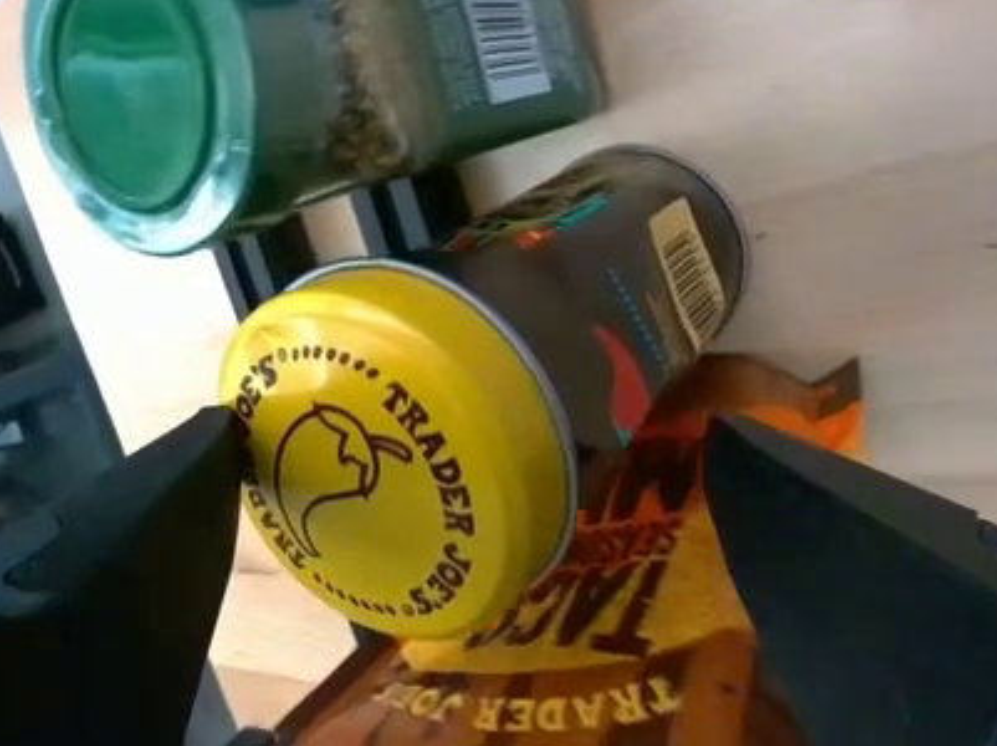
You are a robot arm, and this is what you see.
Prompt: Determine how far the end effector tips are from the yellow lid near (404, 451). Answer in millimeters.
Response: Around 22 millimeters.

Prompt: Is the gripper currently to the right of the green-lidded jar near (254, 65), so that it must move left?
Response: Yes.

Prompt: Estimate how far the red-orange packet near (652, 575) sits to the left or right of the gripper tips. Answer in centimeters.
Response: Right by 3.0 centimeters.

